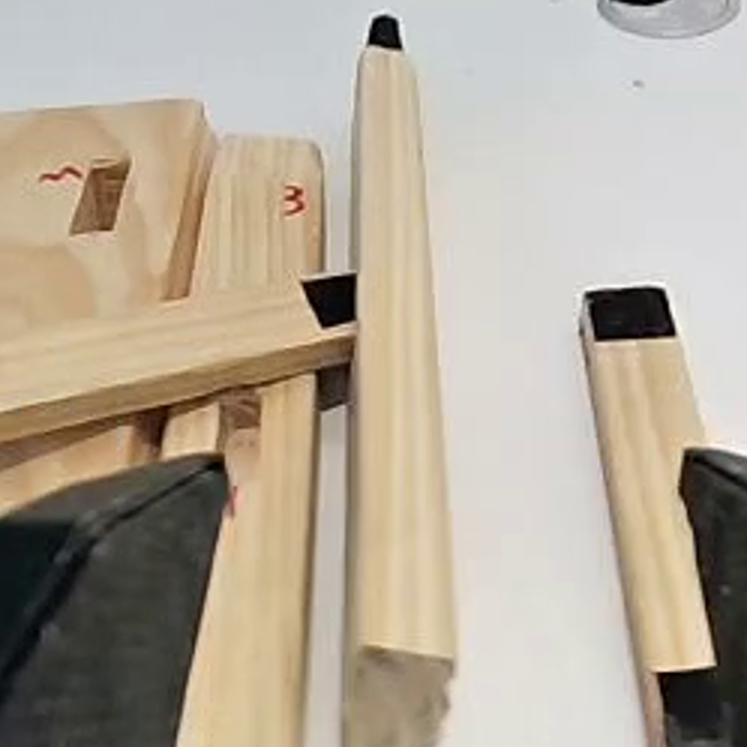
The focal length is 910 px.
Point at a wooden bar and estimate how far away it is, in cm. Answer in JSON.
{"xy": [403, 634], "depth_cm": 16.8}
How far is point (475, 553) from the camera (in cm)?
21.5
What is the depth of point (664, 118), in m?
0.324
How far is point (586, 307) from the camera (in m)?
0.253
